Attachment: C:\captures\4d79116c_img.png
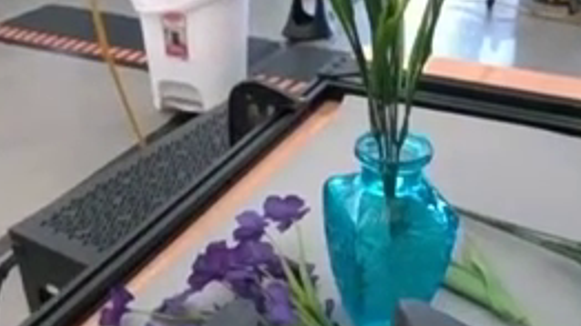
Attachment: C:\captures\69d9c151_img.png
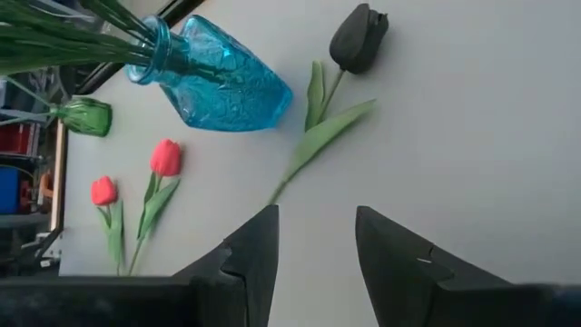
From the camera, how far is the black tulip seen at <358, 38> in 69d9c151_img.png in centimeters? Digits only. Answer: 21
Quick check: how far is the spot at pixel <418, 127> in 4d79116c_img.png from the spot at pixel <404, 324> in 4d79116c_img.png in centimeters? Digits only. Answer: 63
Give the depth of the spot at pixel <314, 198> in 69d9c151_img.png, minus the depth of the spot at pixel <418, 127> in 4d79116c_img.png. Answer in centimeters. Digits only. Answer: -47
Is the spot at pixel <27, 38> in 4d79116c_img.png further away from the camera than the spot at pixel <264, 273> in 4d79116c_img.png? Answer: Yes.
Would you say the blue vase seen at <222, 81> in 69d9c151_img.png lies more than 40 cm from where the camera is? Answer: No.
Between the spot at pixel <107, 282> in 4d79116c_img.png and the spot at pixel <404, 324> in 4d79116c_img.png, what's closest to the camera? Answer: spot at pixel <404, 324> in 4d79116c_img.png
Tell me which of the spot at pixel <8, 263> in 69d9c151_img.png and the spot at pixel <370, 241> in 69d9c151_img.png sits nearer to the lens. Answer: spot at pixel <370, 241> in 69d9c151_img.png
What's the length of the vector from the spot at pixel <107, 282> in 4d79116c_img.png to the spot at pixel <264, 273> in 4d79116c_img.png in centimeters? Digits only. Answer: 11
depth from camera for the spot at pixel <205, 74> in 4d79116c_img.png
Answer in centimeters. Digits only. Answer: 262
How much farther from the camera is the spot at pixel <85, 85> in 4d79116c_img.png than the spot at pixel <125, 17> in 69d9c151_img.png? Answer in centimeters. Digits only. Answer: 283
